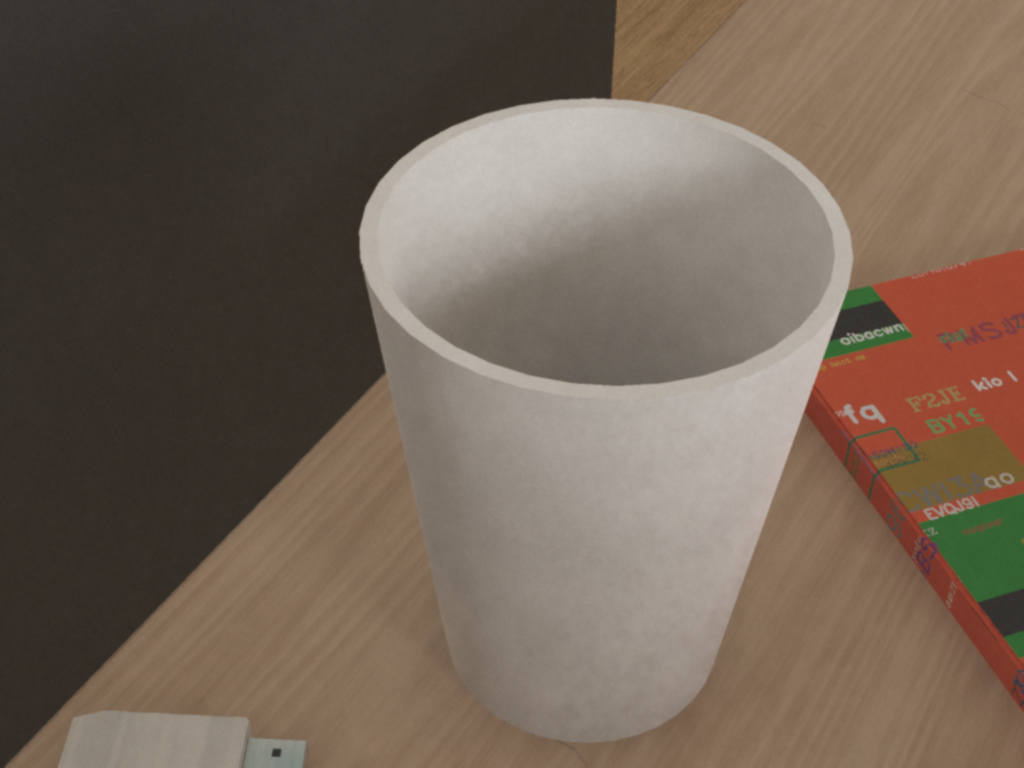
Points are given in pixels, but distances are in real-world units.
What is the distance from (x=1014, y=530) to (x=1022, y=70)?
0.219 m

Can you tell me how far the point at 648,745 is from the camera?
0.319 m

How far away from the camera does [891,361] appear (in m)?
0.392

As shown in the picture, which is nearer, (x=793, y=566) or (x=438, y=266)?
(x=438, y=266)

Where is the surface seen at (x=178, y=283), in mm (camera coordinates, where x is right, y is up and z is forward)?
(-110, 33, 516)

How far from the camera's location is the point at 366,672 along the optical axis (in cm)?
33.2

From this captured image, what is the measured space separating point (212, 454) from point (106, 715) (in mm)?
266

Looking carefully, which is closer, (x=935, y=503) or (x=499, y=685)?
(x=499, y=685)

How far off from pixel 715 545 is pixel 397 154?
36.7cm

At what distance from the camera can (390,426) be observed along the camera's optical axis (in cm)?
38.7

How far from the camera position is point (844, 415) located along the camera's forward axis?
377 mm

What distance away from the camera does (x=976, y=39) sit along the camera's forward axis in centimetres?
52.7

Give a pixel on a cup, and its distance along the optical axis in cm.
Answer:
(587, 482), 25.3 cm

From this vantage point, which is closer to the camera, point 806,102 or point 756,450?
point 756,450

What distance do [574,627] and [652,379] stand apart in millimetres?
65

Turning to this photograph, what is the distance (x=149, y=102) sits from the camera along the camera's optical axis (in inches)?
18.49

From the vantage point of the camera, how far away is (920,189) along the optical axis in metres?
0.463

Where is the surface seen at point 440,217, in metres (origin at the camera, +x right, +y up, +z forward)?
(-0.013, 0.031, 0.294)
